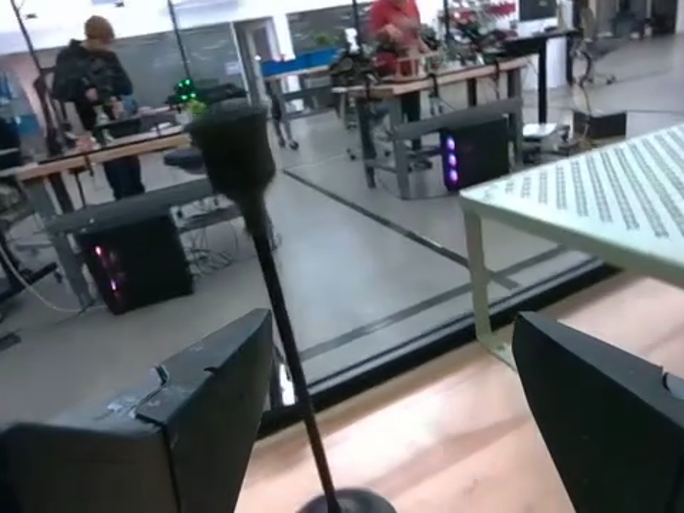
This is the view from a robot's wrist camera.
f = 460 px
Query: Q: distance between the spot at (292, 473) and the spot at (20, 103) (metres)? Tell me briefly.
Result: Around 4.60 m, point to point.
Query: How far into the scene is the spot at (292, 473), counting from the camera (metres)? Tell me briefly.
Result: Maybe 0.31 m.
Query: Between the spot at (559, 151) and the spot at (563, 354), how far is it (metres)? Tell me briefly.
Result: Close to 4.40 m.
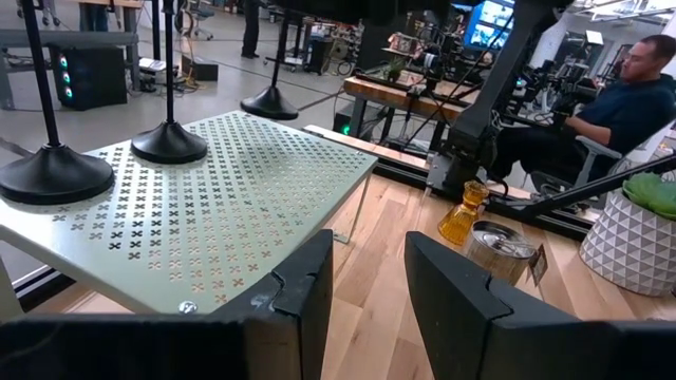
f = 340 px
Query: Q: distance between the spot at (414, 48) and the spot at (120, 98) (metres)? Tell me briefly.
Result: Around 2.67 m, point to point.
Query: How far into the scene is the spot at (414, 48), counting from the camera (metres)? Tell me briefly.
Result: Maybe 1.96 m.
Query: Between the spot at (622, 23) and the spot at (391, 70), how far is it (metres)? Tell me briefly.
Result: Close to 3.23 m.
